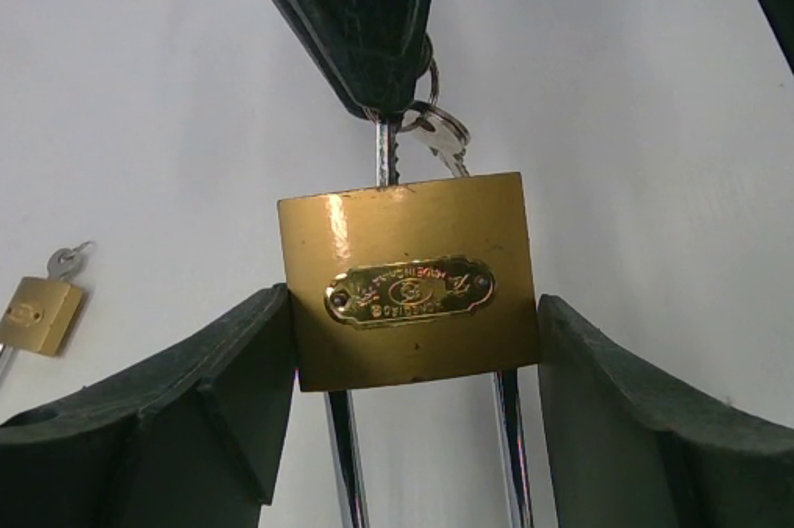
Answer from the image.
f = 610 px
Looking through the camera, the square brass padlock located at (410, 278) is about 13.6 centimetres away.
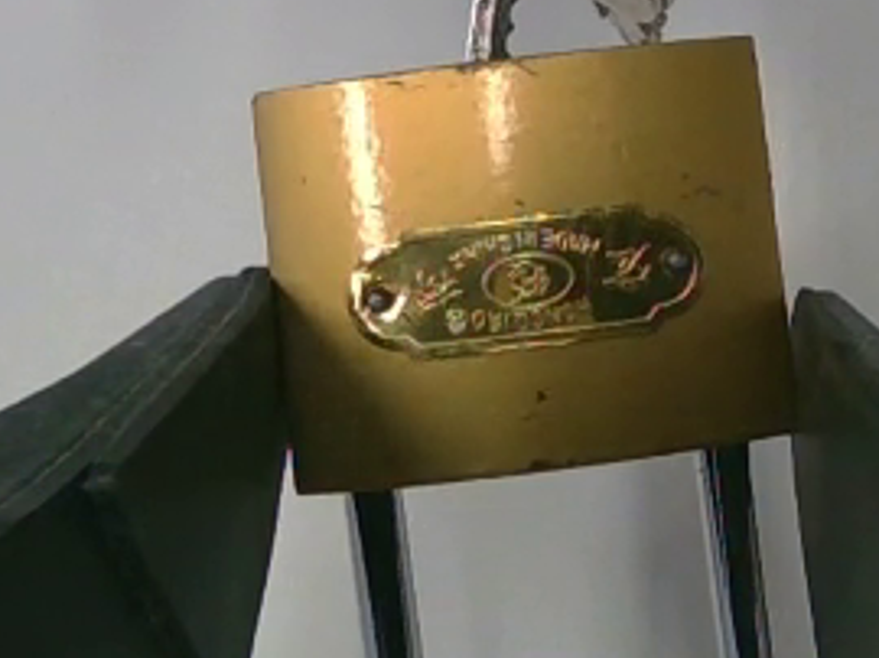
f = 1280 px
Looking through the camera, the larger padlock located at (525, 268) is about 13.6 centimetres away.
